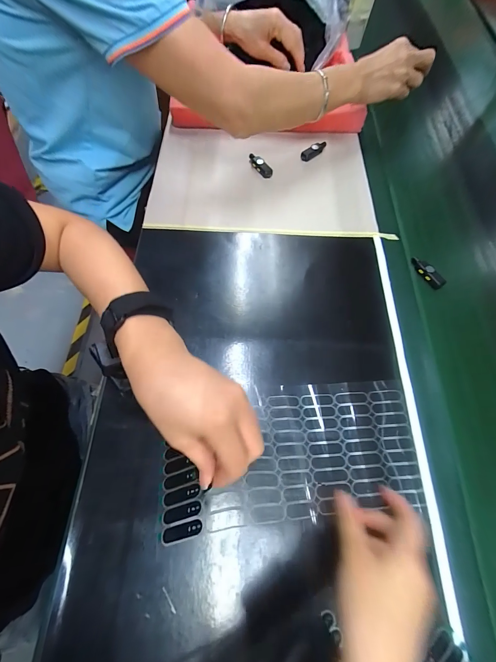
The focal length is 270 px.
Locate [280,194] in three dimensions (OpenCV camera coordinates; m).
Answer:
(0.055, -0.235, 0.472)

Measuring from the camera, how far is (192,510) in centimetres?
23.0

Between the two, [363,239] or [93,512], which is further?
[363,239]

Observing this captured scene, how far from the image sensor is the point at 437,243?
1191 millimetres

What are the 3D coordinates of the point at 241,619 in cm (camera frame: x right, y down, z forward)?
(-0.6, 25.5, 24.2)

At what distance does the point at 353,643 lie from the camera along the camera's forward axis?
0.547 feet

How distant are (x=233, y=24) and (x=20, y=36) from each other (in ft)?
1.123

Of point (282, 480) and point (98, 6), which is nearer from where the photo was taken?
point (282, 480)

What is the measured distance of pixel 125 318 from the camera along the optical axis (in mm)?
217

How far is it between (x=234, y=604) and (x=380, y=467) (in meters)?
0.192

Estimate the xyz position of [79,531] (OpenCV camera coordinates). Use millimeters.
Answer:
(-166, 197, 270)

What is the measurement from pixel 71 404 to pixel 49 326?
3.363 feet

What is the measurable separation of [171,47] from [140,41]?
0.042 metres

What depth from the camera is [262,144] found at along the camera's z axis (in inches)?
19.81

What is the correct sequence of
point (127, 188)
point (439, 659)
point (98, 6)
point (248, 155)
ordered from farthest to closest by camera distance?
point (127, 188) > point (248, 155) > point (98, 6) > point (439, 659)

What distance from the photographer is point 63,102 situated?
1.484 ft

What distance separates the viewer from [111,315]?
227 mm

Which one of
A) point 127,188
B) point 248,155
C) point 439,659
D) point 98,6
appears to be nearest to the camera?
point 439,659

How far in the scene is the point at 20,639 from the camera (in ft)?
1.108

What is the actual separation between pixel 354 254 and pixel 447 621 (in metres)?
0.415

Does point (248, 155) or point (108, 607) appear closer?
point (108, 607)

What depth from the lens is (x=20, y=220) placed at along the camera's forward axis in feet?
0.765

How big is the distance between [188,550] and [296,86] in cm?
58.0
